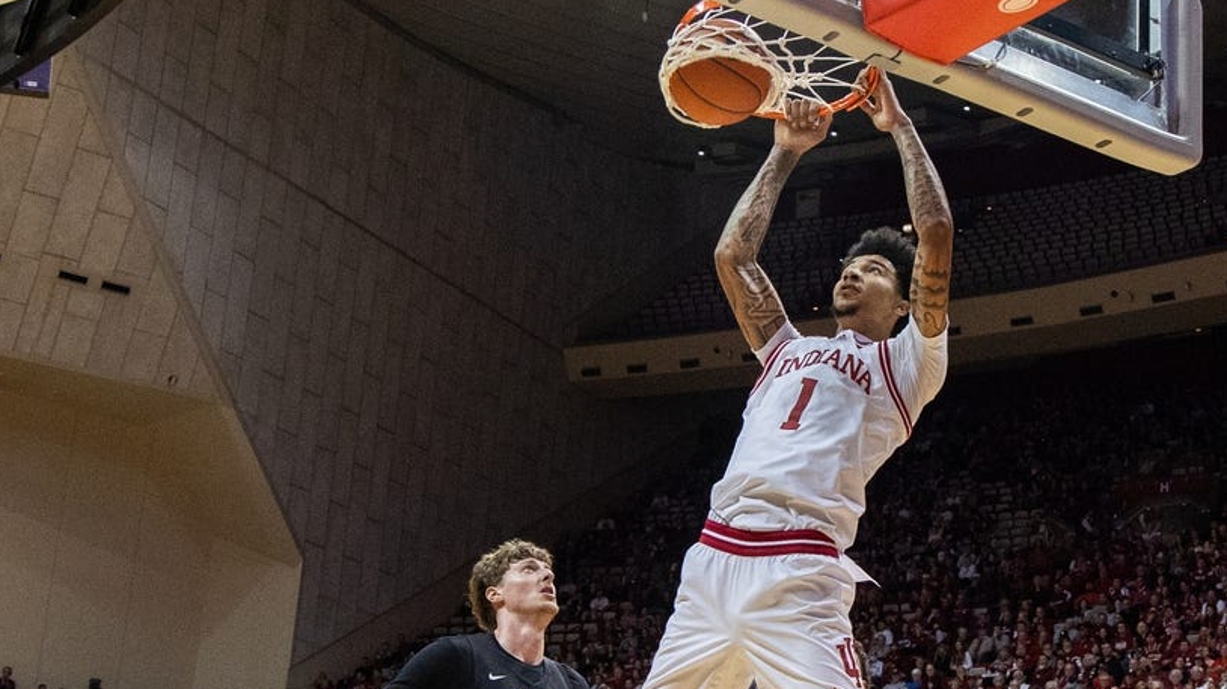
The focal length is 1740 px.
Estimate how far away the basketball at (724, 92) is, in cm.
527.0
